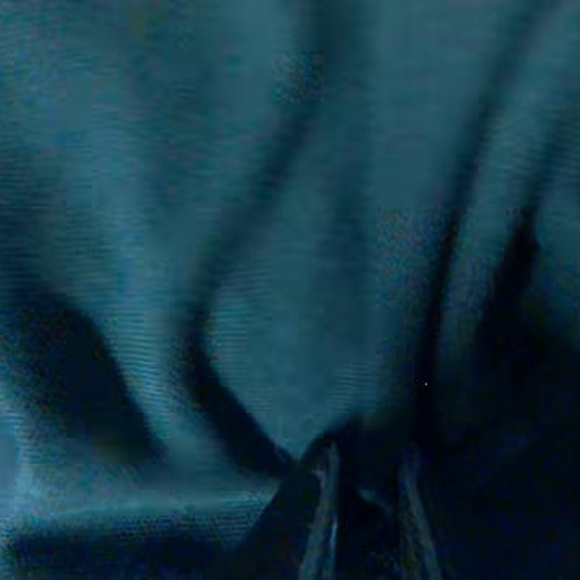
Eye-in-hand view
[INFO] the black garment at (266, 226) position wrt fingertips: 2 centimeters to the left, 4 centimeters up and 3 centimeters forward
